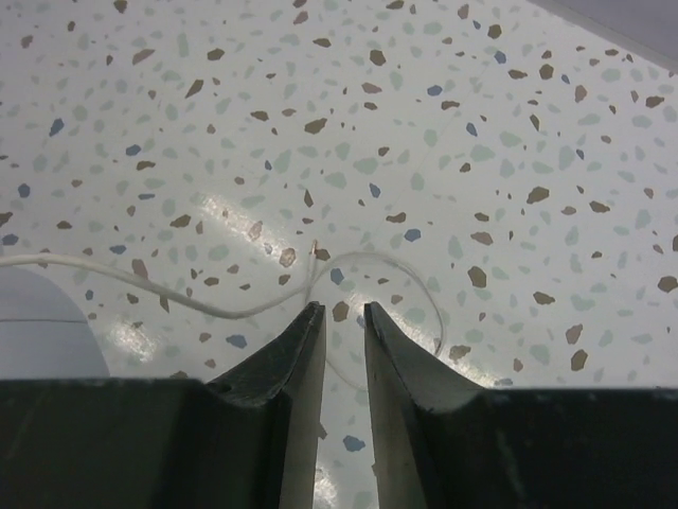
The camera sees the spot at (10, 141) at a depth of 43 centimetres.
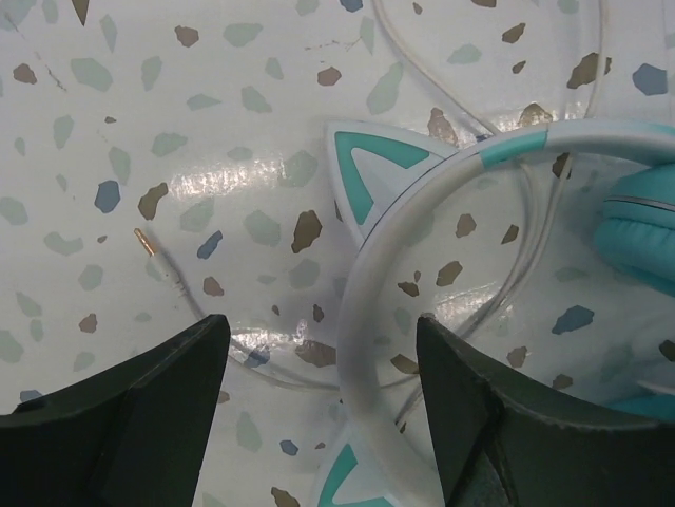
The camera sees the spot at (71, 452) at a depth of 6 centimetres.
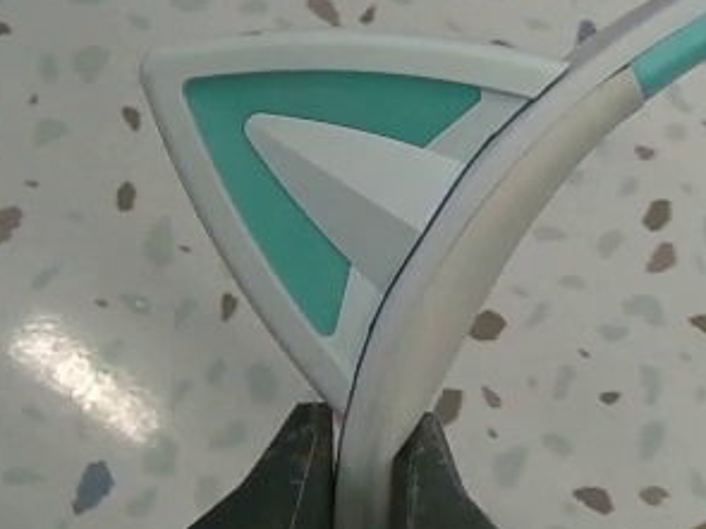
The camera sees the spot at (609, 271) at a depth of 45 centimetres.
